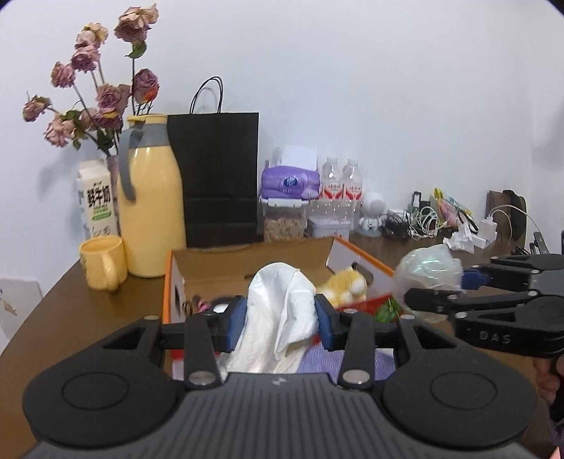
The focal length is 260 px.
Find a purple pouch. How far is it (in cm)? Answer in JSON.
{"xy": [281, 180], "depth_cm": 59.4}
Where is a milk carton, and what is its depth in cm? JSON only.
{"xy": [92, 180], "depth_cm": 45.8}
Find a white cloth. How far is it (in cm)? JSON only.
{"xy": [281, 326], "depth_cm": 13.4}
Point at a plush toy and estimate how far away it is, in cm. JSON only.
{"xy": [347, 286], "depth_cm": 33.8}
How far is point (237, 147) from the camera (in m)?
0.570
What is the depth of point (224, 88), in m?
0.614
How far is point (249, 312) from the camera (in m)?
0.140
